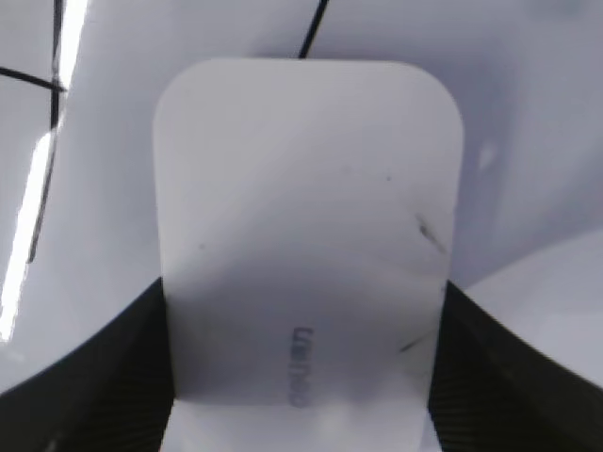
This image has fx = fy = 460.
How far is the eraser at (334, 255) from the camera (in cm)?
9.7
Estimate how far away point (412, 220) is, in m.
0.093
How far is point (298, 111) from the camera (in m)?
0.089
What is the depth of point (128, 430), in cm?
8.4
